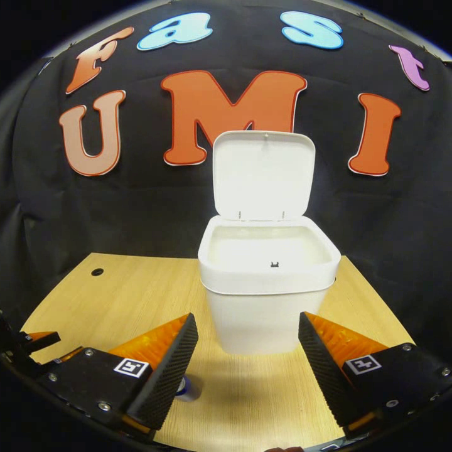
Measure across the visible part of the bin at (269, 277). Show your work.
Physical size ≈ 20.2 cm
Edge pixels: (200, 242), (332, 242)
Apparent size = 332 - 200 = 132 px
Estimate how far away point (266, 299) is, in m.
0.254
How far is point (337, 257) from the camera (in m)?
0.248
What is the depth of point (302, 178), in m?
0.367
